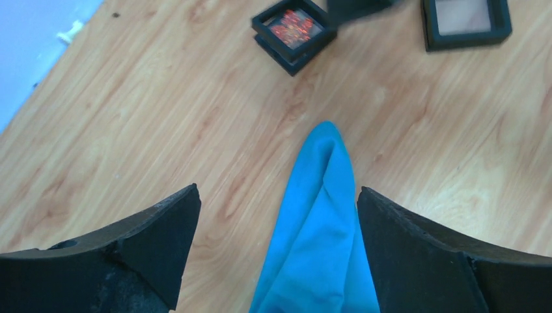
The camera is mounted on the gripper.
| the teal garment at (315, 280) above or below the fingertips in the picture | below |
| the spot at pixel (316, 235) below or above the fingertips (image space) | below |
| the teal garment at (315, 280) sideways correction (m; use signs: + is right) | +0.032 |
